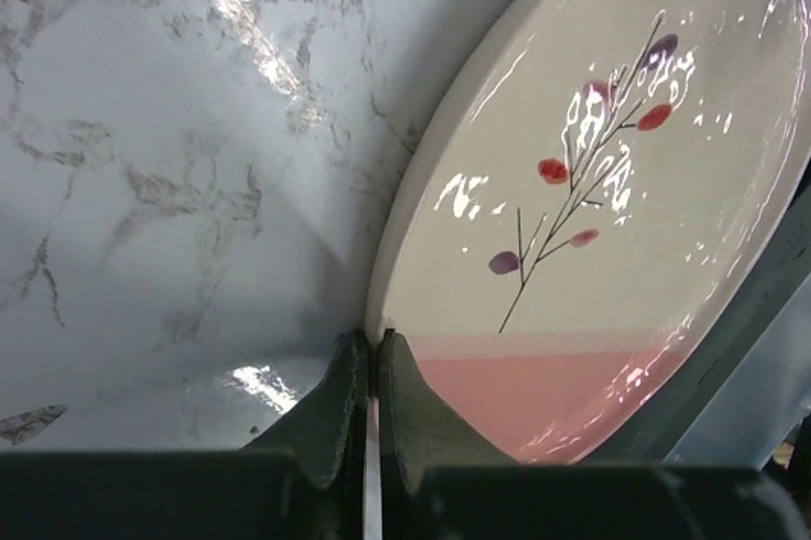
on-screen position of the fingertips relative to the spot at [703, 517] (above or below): Above.
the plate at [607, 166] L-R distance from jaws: Right by 6.6cm.
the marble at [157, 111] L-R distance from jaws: Left by 3.5cm.
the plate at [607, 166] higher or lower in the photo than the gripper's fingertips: Higher.
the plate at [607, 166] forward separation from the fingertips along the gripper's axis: 5.0cm.
